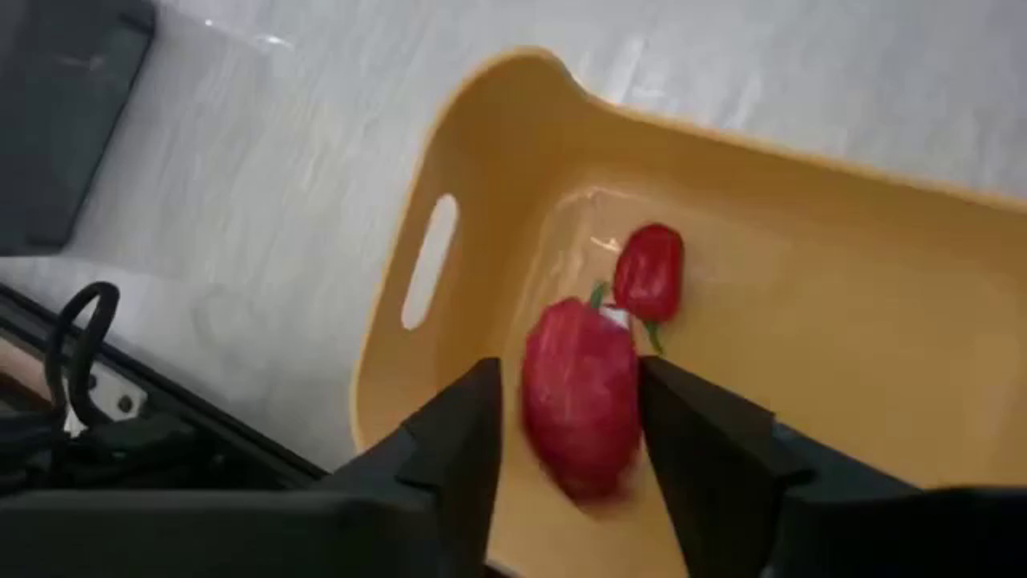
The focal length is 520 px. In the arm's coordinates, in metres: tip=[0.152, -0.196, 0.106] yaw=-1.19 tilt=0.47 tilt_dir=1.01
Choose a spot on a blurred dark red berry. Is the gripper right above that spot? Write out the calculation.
Blurred dark red berry: at (581, 394)
Spot straight below the gripper: (565, 384)
Gap right in the image ~ 0.004 m
Gap up in the image ~ -0.001 m
Image right, in the arm's axes = (cos(yaw), sin(yaw)) = (cos(-1.19), sin(-1.19)) = (0.372, -0.928)
Image up, in the arm's axes = (-sin(yaw), cos(yaw)) = (0.928, 0.372)
Move = gap right * image right + gap up * image up = 0.004 * (0.372, -0.928) + (-0.001) * (0.928, 0.372) = (0.001, -0.004) m
Target = tip + move = (0.152, -0.196) + (0.001, -0.004) = (0.153, -0.200) m
Distance to move = sqrt(0.001**2 + (-0.004)**2) = 0.004 m
Lined up (within 0.02 m)? 0.004 < 0.02, so yes
